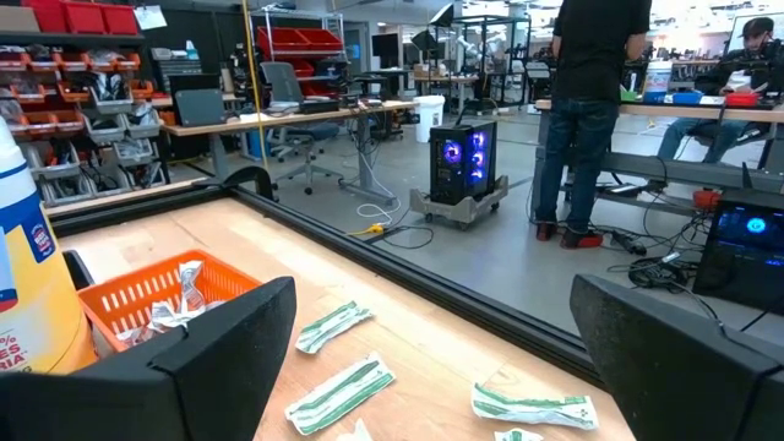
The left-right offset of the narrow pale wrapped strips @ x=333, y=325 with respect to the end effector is 69 millimetres to the left.
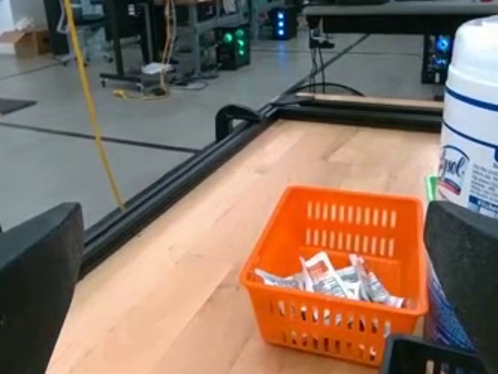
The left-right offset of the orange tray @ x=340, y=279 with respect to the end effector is 87 millimetres to the right.
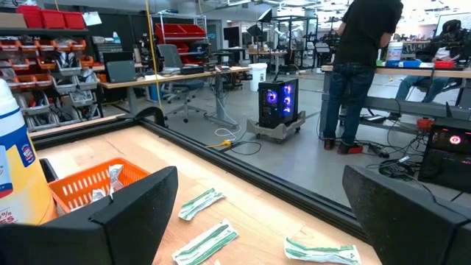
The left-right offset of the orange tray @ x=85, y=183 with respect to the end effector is 252 millimetres to the left.
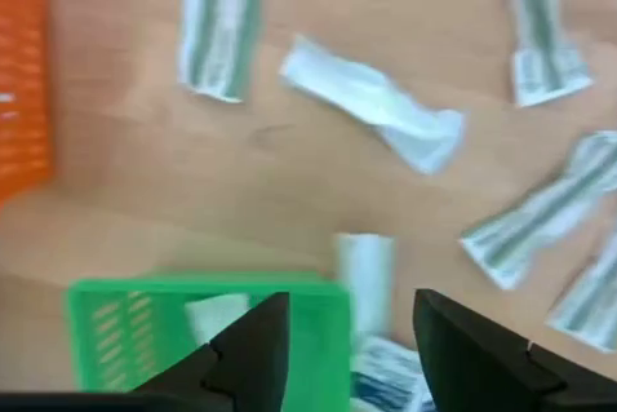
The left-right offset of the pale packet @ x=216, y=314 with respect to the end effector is 60 millimetres to the left.
